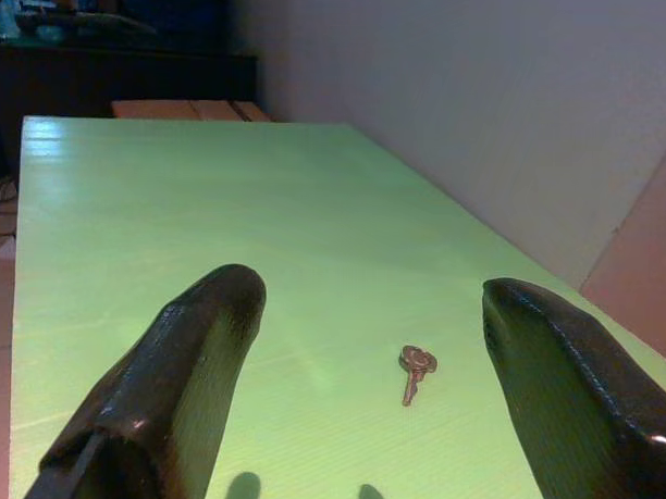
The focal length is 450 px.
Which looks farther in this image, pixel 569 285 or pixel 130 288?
pixel 569 285

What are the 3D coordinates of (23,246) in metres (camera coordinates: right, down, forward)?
(-0.227, -0.002, 0.322)

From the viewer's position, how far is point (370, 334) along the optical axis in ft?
1.038

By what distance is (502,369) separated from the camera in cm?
9.2

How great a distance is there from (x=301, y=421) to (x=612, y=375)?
0.209 m

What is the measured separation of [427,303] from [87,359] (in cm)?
24.2

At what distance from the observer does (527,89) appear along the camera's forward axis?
0.442 m

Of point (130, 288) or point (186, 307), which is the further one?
point (130, 288)

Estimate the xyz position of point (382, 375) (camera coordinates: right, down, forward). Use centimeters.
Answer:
(3.2, 8.2, 28.7)

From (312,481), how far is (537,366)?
17.8 centimetres

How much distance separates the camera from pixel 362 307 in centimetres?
34.0

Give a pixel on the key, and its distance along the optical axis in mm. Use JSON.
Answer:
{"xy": [414, 370], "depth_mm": 293}

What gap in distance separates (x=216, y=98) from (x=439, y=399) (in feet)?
3.083

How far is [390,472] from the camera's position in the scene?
0.232 m

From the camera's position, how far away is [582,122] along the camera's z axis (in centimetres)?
39.7

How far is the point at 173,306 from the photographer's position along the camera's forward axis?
0.078 meters

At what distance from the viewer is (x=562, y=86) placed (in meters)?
0.409

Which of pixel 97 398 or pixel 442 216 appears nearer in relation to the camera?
pixel 97 398
